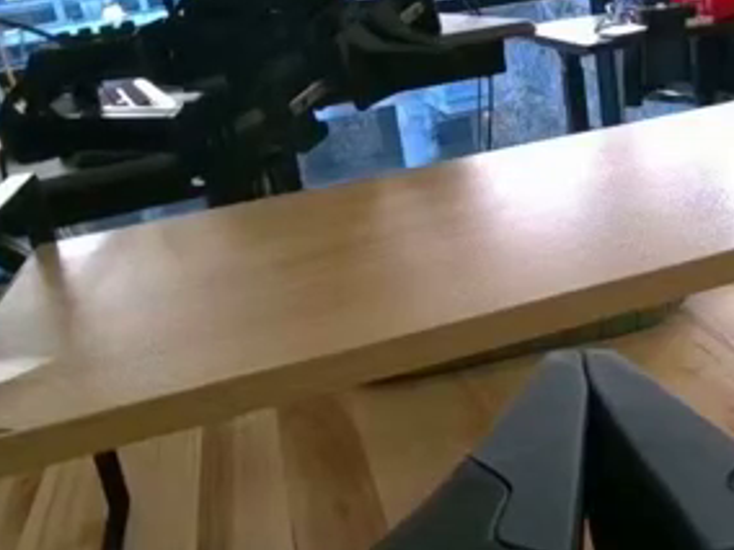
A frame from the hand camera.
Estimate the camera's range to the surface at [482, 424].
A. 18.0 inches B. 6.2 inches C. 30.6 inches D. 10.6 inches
A
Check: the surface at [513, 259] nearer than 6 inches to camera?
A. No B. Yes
A
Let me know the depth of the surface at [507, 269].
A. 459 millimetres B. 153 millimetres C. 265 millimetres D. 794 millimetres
C
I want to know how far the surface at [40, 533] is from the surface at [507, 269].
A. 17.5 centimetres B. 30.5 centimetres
B
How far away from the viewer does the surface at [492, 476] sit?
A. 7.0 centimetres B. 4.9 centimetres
A
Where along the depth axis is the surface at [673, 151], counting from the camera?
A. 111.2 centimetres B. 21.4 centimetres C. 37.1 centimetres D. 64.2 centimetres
C
